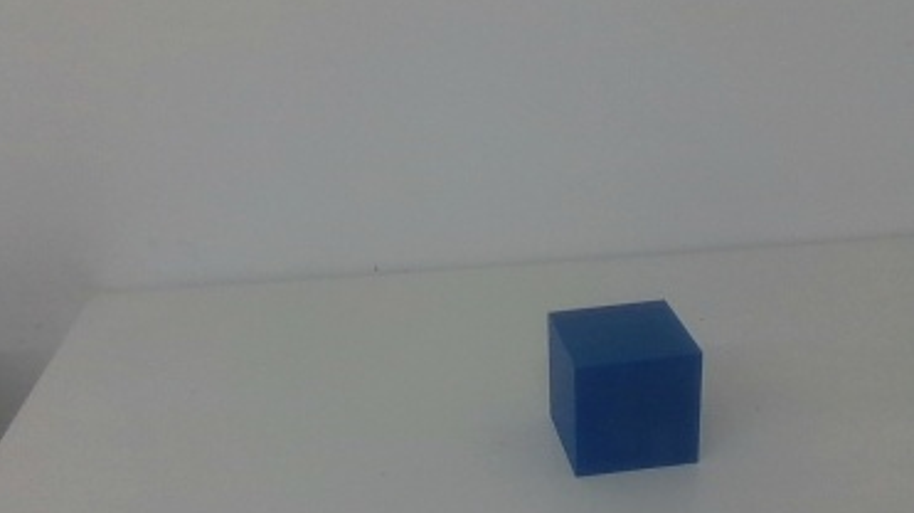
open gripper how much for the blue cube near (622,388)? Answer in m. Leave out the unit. 0.061
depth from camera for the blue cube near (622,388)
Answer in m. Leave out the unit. 0.425
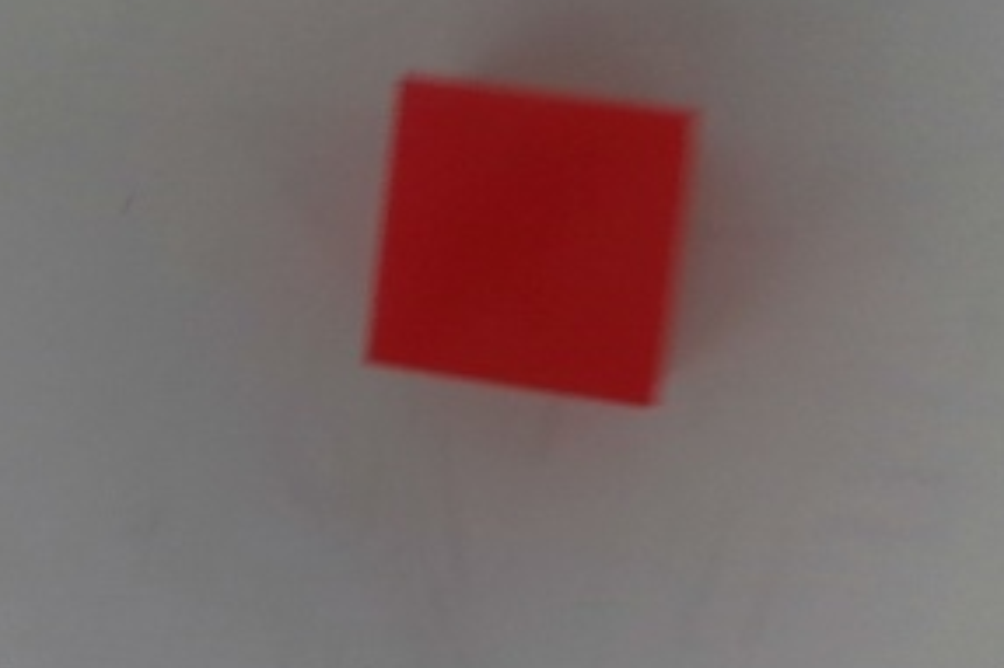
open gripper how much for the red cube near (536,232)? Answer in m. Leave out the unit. 0.047
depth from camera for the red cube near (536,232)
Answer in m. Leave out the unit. 0.249
